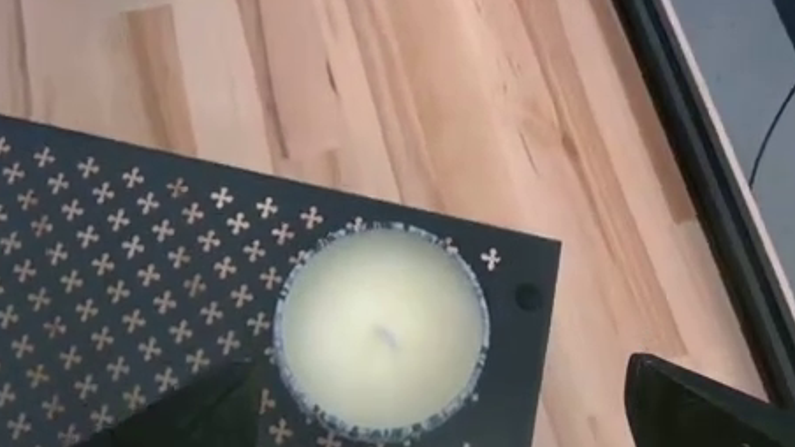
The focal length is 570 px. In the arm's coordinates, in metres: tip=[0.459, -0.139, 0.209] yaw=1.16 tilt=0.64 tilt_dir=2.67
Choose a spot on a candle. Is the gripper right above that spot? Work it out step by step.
Candle: pixel (382, 319)
Where the gripper would land: (425, 398)
Error right in the picture: about -0.012 m
Error up in the picture: about 0.022 m
Picture right, in the arm's axes = (cos(yaw), sin(yaw)) = (cos(1.16), sin(1.16)) = (0.399, 0.917)
Picture up, in the arm's axes = (-sin(yaw), cos(yaw)) = (-0.917, 0.399)
Move = error right * picture right + error up * picture up = -0.012 * (0.399, 0.917) + 0.022 * (-0.917, 0.399) = (-0.025, -0.002) m
Target = tip + move = (0.459, -0.139) + (-0.025, -0.002) = (0.434, -0.141) m
Length of the move = sqrt((-0.025)^2 + (-0.002)^2) = 0.025 m
Lined up (within 0.02 m)? 0.025 >= 0.02, so no
